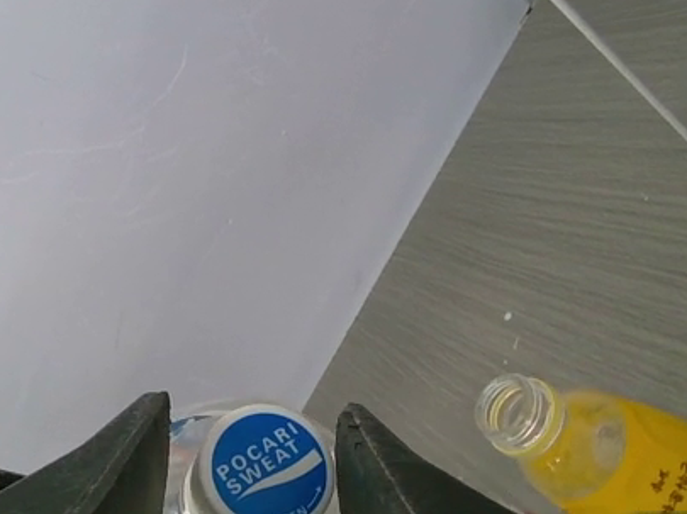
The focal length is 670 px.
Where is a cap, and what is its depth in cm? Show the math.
Pixel: (262, 479)
Edge pixels: (199, 455), (322, 512)
Size in pixels = sqrt((322 - 199)^2 + (512 - 455)^2) = 136 px
Physical size ≈ 2.8 cm
Distance from the camera = focal length * physical size / size in pixels = 670 * 2.8 / 136 = 13.8 cm
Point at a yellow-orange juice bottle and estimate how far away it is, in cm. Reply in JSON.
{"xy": [611, 460], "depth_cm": 24.6}
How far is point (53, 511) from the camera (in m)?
0.083
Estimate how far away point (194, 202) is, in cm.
74.1
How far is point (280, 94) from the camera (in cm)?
73.3
